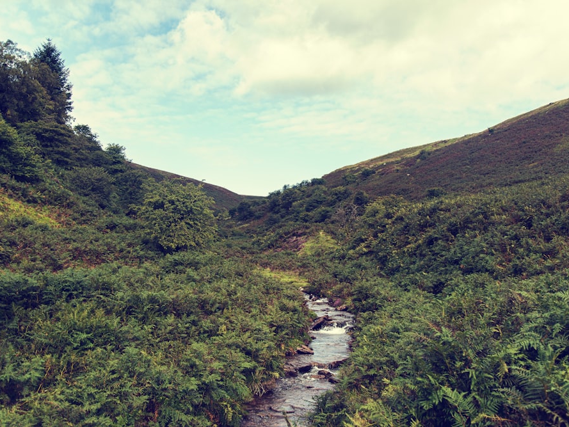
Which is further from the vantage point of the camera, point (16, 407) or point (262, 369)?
point (262, 369)

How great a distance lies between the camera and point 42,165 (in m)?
32.4

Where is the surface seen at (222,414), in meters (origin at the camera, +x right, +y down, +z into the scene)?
(-1.75, 5.67, 9.28)

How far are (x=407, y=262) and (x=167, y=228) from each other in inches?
700

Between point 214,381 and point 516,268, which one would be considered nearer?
point 214,381

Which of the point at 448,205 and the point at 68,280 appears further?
the point at 448,205

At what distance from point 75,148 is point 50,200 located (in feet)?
64.7

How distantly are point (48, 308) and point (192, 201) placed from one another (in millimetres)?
17521

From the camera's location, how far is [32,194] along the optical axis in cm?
2619

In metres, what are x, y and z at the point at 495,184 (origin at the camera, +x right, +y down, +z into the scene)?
(22.66, -3.09, 35.21)

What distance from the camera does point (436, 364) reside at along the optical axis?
778 centimetres

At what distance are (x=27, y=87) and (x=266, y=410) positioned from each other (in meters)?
48.1

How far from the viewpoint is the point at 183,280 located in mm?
16802

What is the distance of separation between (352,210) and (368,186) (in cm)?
1621

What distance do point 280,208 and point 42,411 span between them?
56.7 m

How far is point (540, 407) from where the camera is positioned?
17.9 ft

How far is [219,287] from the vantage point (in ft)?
54.5

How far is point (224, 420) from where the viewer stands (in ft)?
30.1

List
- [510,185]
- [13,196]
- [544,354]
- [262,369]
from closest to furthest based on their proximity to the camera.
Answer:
[544,354]
[262,369]
[13,196]
[510,185]

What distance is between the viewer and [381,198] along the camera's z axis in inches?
1611

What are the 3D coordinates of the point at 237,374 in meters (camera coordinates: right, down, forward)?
(-1.42, 4.90, 10.04)

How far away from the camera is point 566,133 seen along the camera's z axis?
147ft

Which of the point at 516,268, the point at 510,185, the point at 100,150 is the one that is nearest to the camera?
the point at 516,268
